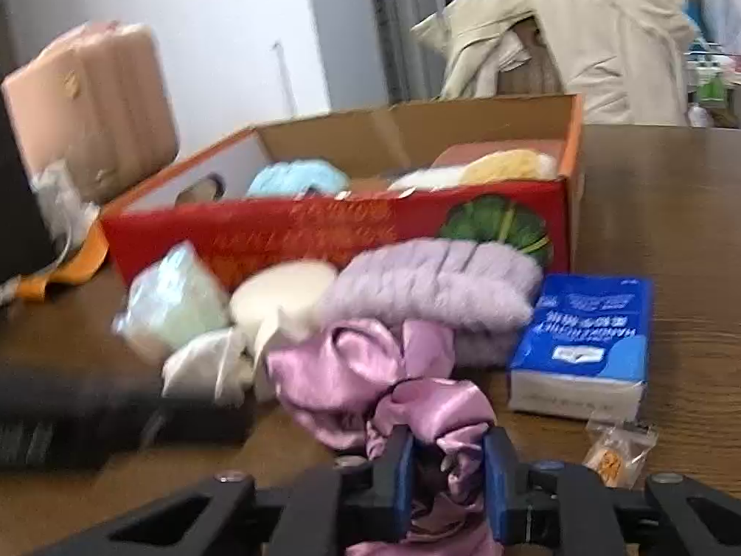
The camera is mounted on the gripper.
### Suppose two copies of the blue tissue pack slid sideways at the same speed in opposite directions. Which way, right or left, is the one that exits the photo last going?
left

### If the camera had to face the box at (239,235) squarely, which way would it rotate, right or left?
left

